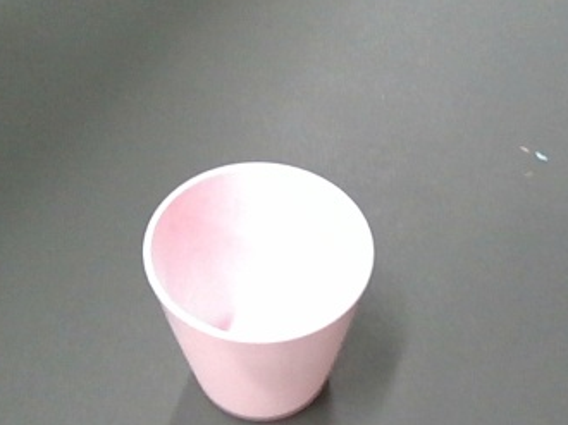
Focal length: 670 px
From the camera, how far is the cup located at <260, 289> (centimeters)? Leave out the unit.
29.0
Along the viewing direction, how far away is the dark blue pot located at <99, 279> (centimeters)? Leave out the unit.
Can't see any dark blue pot
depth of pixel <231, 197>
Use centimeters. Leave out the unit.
25.5
